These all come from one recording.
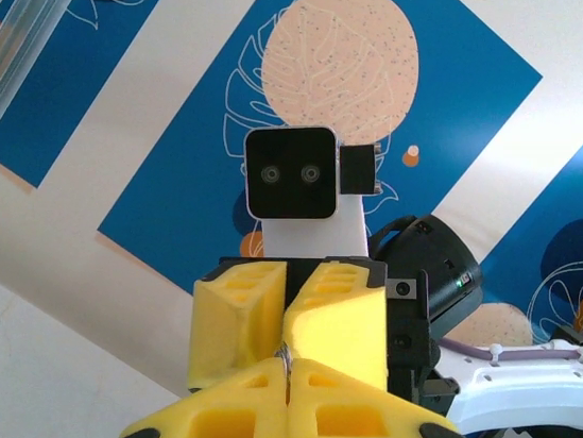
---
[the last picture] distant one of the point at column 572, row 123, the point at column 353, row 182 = point at column 572, row 123
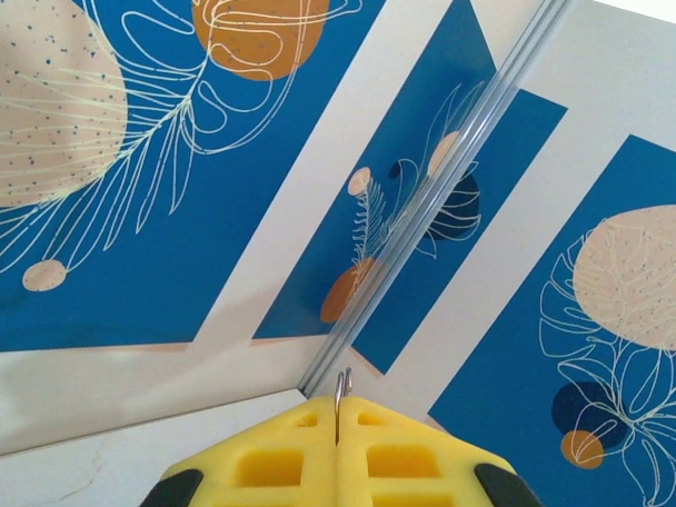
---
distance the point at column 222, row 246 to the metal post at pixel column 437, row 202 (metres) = 0.49
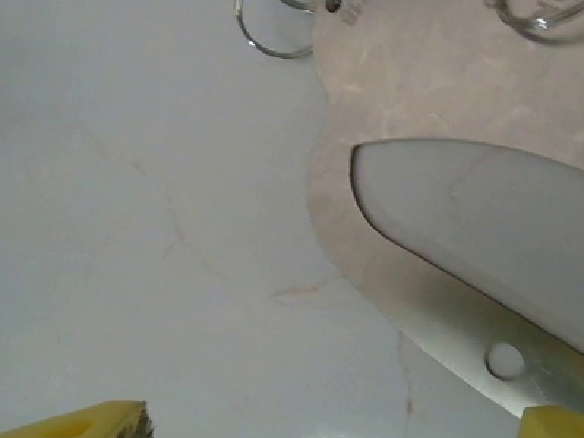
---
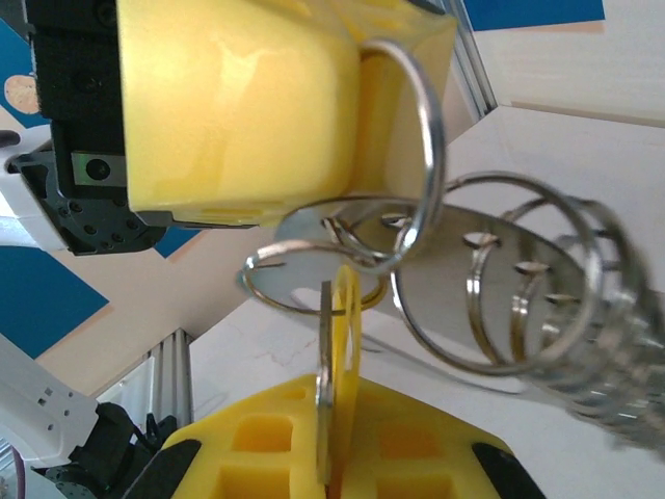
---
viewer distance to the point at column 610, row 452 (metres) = 0.30
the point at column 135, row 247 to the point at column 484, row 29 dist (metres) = 0.69
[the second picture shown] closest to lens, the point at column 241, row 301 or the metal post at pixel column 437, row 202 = point at column 241, row 301
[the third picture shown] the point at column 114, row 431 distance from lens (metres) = 0.08
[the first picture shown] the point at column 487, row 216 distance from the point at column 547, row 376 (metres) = 0.40
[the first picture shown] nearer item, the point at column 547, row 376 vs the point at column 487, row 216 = point at column 547, row 376
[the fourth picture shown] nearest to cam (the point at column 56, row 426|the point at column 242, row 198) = point at column 242, row 198
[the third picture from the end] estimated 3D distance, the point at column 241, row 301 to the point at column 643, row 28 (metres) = 0.82
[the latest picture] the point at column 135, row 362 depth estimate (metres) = 0.77
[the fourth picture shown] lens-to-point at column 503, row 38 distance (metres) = 0.65
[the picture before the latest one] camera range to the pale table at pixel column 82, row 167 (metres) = 0.20
